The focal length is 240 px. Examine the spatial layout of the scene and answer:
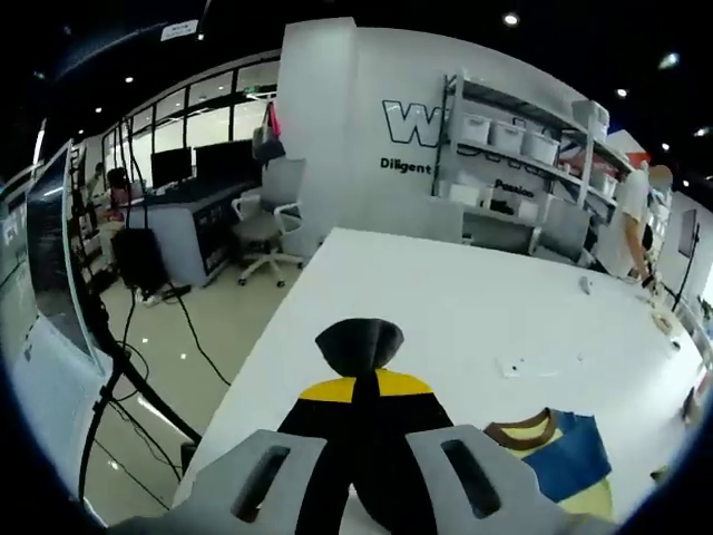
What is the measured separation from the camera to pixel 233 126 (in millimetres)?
2517

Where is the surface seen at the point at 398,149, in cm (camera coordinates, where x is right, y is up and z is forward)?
(37.6, 121.3, 221.4)

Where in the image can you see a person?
[637,217]

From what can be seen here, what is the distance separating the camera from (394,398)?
7.8cm

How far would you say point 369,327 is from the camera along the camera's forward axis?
5.10 inches

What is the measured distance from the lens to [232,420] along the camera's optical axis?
0.240 m

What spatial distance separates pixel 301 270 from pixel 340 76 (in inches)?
75.29

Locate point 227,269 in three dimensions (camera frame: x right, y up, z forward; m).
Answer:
(-1.268, -0.017, 1.984)

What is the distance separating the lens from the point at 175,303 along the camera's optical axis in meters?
1.463

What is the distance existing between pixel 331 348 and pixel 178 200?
6.457 ft

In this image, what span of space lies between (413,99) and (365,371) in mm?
2599

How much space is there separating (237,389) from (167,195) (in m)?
2.146

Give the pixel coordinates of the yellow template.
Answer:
(585,499)

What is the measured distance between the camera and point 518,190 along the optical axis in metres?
2.204

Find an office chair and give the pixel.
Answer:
(274,217)

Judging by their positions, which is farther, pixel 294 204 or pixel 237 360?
pixel 294 204

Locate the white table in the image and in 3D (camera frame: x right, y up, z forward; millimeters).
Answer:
(446,301), at (202, -82, 537)

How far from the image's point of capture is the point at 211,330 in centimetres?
132.2

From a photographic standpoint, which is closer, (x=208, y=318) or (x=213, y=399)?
(x=213, y=399)

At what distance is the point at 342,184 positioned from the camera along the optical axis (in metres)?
2.286

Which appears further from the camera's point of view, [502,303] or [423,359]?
[502,303]

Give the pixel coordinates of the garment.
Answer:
(563, 446)
